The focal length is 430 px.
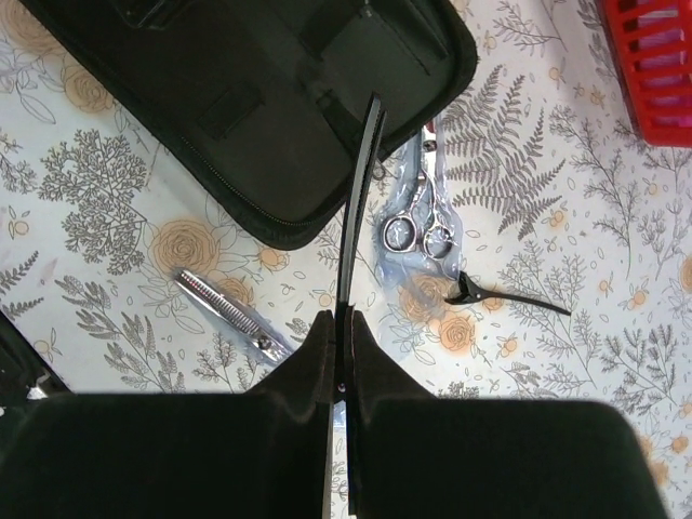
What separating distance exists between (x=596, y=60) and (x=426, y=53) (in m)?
0.142

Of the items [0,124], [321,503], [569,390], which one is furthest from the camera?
[569,390]

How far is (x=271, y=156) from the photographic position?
266mm

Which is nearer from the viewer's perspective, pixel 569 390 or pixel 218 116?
pixel 218 116

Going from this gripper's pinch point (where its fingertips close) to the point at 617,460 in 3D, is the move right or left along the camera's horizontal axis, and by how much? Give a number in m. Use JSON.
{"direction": "right", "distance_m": 0.021}

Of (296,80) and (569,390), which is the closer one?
(296,80)

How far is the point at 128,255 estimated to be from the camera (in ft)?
0.855

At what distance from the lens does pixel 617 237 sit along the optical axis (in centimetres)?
35.1

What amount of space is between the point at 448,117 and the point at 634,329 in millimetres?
256

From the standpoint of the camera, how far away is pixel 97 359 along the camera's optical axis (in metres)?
0.267

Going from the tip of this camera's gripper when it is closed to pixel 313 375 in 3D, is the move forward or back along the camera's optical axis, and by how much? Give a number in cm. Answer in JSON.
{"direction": "back", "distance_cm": 6.2}

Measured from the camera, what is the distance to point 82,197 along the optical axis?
249 millimetres

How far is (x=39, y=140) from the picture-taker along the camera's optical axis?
23.8cm

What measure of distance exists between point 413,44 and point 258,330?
214 mm

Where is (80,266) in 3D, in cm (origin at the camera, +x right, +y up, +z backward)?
(-16.1, -0.1, -25.5)

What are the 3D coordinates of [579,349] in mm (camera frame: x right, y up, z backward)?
(199, -73, -361)

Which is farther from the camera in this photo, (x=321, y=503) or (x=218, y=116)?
(x=218, y=116)

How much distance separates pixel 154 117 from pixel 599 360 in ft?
1.294

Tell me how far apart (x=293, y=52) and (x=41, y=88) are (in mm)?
143

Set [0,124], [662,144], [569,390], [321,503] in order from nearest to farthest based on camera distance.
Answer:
1. [321,503]
2. [0,124]
3. [662,144]
4. [569,390]

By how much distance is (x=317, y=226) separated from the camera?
280mm

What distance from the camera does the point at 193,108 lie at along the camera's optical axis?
0.815 feet

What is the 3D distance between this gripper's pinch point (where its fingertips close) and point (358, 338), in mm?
37

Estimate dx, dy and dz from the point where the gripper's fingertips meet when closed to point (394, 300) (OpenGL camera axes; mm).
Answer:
(36, -7, -161)

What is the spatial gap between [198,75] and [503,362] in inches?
11.92

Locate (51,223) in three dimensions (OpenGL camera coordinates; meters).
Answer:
(-0.173, 0.024, -0.247)

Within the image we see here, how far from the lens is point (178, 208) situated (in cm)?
26.3
